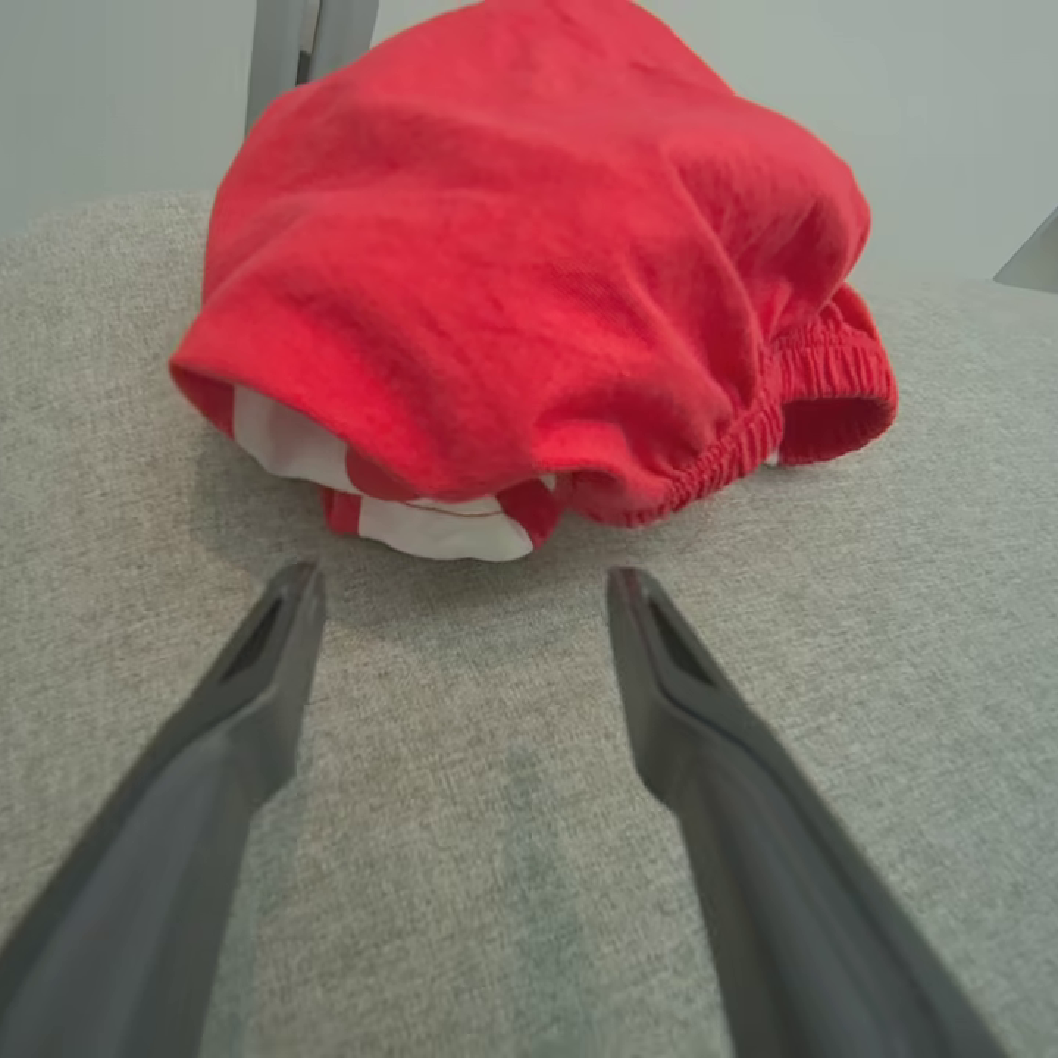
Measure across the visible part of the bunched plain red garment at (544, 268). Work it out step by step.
True size ≈ 13.8 cm
Endpoints: (184, 396), (845, 163)
Size in the image = sqrt((845 - 184)^2 + (396 - 163)^2) = 701 px
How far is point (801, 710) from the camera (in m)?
0.16
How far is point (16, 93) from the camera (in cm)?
44.1
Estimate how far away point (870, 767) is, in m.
0.16
